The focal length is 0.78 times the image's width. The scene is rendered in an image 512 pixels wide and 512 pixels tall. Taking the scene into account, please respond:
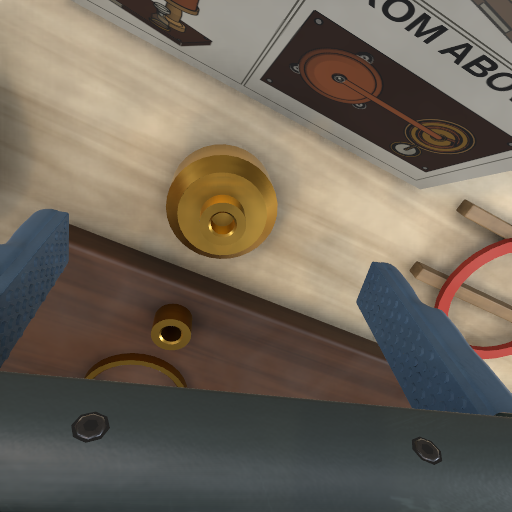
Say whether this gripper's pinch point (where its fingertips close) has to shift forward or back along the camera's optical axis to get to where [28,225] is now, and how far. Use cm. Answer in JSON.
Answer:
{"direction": "back", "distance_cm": 3.0}

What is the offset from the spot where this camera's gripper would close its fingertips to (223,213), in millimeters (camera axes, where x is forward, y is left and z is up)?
(38, 4, 22)

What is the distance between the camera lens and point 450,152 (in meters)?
0.171

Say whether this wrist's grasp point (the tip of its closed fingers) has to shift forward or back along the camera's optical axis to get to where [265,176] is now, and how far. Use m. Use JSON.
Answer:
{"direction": "forward", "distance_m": 0.038}

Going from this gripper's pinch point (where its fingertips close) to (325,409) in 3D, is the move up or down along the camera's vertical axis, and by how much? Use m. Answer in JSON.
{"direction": "down", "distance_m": 0.023}

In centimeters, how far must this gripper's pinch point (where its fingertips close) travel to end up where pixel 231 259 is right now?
8.4

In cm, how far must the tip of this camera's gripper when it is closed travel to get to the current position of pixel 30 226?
6.5

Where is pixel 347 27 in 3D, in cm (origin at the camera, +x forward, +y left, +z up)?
(12.3, -2.8, 6.9)

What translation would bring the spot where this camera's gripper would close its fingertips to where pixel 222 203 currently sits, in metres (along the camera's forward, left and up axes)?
(0.025, 0.003, 0.025)

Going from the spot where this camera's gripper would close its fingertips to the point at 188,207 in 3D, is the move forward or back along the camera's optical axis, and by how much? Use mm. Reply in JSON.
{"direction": "forward", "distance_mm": 35}

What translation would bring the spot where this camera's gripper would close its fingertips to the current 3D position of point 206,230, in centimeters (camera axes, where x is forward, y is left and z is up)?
(3.1, 1.1, 1.3)

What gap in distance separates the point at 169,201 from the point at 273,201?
0.049 meters

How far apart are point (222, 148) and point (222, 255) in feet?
0.170

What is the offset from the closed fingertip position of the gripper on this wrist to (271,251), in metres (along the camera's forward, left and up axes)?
(0.083, -0.020, 0.005)

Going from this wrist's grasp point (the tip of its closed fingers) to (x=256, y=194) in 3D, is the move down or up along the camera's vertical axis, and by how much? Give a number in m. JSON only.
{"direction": "up", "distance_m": 0.030}

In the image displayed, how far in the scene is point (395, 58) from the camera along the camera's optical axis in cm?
12.8

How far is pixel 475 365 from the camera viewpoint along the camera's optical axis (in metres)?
0.109

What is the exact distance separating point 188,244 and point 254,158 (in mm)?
54

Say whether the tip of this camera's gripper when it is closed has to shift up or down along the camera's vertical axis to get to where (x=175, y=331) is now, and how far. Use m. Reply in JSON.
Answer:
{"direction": "down", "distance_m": 0.040}

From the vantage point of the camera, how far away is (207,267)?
9.33 inches
